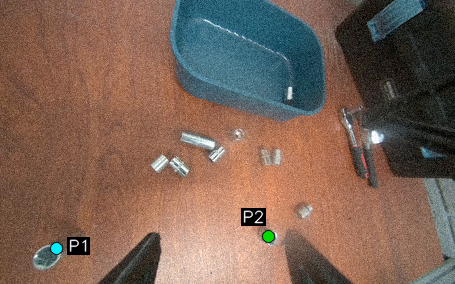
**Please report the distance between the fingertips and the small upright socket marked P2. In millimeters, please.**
172 millimeters

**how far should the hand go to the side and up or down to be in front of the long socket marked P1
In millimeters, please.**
left by 142 millimeters, then down by 46 millimeters

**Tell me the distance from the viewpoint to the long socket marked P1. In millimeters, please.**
133 millimeters

